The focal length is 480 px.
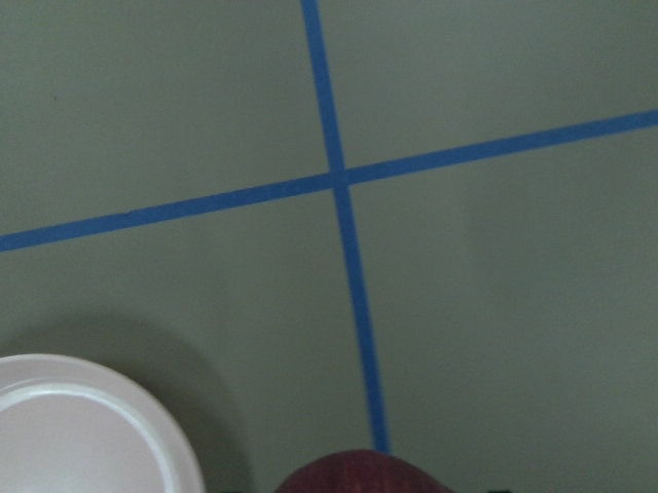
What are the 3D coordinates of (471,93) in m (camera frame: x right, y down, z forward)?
(0.092, -0.100, 0.310)

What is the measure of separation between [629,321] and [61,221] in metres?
0.380

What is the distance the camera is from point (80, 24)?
314 millimetres

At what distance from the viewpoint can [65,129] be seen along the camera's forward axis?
0.314m

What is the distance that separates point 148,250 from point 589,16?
0.327 m

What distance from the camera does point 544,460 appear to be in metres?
0.312

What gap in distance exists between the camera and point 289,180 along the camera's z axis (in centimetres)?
31.3

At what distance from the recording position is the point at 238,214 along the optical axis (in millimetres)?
313

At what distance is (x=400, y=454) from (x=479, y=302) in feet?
0.368

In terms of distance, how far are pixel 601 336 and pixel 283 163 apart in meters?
0.238

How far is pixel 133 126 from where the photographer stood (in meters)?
0.314

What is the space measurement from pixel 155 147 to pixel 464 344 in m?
0.240

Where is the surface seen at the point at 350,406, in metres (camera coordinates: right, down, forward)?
(0.014, 0.103, 0.312)

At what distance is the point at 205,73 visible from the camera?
314mm

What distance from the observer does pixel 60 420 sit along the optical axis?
30.8 centimetres

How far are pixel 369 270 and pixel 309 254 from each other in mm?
40

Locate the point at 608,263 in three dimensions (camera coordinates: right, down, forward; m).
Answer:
(0.183, 0.010, 0.312)

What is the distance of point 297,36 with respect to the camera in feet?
1.027
